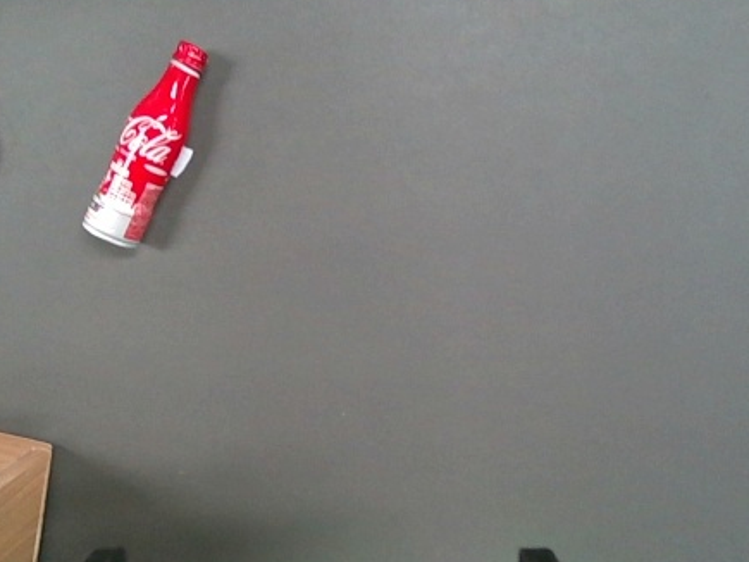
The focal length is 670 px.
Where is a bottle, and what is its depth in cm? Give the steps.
Pixel: (152, 152)
Edges: (111, 241), (200, 49)
Span in pixels = √((200 - 111)² + (241 - 49)²) = 212 px
Real span ≈ 18.7 cm
Distance = focal length × real span / span in pixels = 670 × 18.7 / 212 = 59.1 cm
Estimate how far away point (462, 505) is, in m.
0.689
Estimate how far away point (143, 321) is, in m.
0.652
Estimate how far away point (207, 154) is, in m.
0.622
